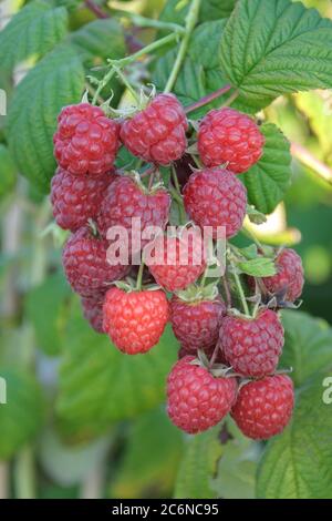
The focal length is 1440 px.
> How far is the green leaf @ (42, 112) to the cluster of fruit @ (194, 304)?
a. 54 mm
b. 98 mm
b.
> If you measured from the camera, would the pink raspberry @ (85, 140) or the green leaf @ (42, 112) be closer?
a. the pink raspberry
b. the green leaf
a.
> Estimate the depth separation of the spot at (42, 46) relative to the cluster of fruit @ (194, 304).
a. 39 mm
b. 119 mm
c. 68 mm
c.
> Find the real distance, not the image one, between the ripe raspberry @ (197, 396) and the pink raspberry @ (85, 140).
a. 84 mm
b. 24 mm
c. 45 mm
a.
> What's the camera depth reading for the spot at (177, 243)?
a. 779 mm
b. 423 mm
b.
> How far back from the lens is the ripe raspberry @ (197, 396)?
a. 202 mm
b. 941 mm
c. 94 mm
d. 436 mm
d.
> How far away does the thin green stalk @ (145, 50) sit from the point where this was shot?
a. 477 mm
b. 260 mm
a.
